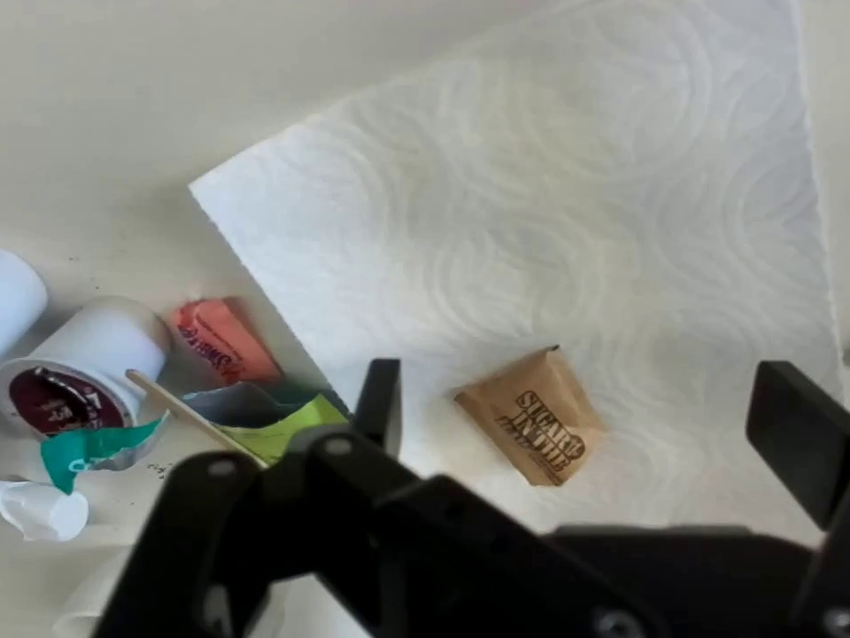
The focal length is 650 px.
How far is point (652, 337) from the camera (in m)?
0.236
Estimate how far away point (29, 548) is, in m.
0.381
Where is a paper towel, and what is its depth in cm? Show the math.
Location: (544, 221)
Edges: (249, 271), (828, 271)
Span in the image = 828 − 249 = 579 px
Actual span ≈ 18.9 cm
Distance from the camera = focal length × actual span ÷ span in the image = 650 × 18.9 ÷ 579 = 21.2 cm
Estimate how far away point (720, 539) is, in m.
0.095
